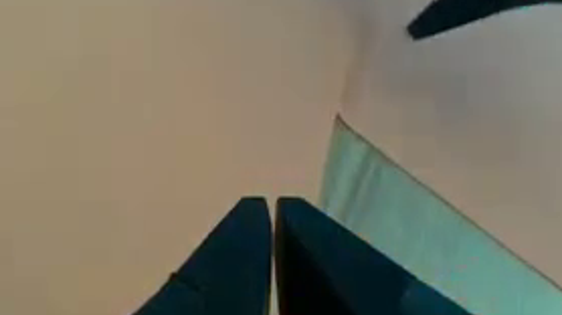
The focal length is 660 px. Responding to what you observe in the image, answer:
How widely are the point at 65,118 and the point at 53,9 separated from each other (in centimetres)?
5.0

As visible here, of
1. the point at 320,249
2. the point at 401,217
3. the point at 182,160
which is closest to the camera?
the point at 320,249

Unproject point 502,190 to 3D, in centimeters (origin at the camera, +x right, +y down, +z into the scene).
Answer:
(10.6, 1.6, 33.1)

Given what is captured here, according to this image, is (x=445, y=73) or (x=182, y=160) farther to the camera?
(x=445, y=73)

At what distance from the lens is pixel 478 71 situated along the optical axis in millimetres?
362

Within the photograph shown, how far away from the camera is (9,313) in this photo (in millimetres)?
203

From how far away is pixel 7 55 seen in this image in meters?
0.24

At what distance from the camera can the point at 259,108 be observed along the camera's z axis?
0.28 metres

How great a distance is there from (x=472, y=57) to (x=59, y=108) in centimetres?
22.8

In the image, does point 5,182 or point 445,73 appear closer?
point 5,182

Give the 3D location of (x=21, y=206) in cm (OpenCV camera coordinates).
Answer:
(-9.0, 1.7, 21.8)

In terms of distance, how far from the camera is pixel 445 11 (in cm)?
30.4

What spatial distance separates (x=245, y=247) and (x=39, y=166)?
16.5 cm

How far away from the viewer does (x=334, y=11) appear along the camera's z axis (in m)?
0.33

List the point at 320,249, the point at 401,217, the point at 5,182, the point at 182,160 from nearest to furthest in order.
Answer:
the point at 320,249 → the point at 5,182 → the point at 182,160 → the point at 401,217

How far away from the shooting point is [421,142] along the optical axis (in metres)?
0.32

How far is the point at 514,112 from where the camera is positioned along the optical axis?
36.2 cm

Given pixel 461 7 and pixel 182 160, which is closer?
pixel 182 160

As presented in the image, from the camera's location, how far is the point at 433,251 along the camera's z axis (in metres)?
0.29

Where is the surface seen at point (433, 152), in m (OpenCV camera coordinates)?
(0.072, -0.003, 0.321)

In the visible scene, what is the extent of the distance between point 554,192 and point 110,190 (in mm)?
230

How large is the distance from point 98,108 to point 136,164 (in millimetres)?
27

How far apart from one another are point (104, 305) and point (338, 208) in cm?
10.8
